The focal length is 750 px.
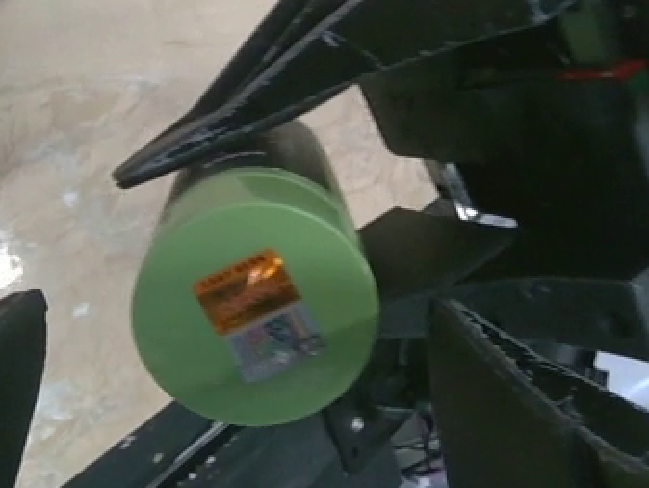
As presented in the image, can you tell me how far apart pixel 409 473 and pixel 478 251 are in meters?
0.40

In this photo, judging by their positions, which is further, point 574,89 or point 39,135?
point 39,135

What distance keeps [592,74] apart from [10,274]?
26.7 cm

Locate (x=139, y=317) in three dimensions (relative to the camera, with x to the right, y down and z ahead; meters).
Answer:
(-0.037, 0.014, 0.147)

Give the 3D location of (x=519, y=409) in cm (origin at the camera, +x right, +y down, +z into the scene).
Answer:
(2.3, 2.0, 9.5)

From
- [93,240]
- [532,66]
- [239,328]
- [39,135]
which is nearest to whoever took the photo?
[239,328]

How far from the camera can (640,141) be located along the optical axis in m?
0.15

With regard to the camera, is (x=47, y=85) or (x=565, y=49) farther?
(x=47, y=85)

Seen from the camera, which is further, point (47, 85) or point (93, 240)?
point (93, 240)

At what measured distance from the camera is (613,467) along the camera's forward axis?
7.3 cm

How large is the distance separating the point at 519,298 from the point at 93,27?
0.27 m

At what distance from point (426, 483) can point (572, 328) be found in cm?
43.1

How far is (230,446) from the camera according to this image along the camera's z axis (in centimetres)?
43.1

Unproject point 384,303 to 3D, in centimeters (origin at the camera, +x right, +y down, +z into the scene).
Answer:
(1.5, 1.5, 19.3)

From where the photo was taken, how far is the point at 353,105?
51.2 centimetres

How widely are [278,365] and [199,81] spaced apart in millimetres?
286

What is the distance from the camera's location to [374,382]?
512mm

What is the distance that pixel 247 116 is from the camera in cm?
17.8

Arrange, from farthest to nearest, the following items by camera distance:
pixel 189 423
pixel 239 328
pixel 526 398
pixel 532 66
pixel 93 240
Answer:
pixel 189 423, pixel 93 240, pixel 532 66, pixel 239 328, pixel 526 398

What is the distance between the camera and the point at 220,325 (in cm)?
14.9

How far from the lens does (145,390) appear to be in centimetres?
38.9

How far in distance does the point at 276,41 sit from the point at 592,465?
0.507ft

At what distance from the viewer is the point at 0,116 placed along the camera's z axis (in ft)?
1.06
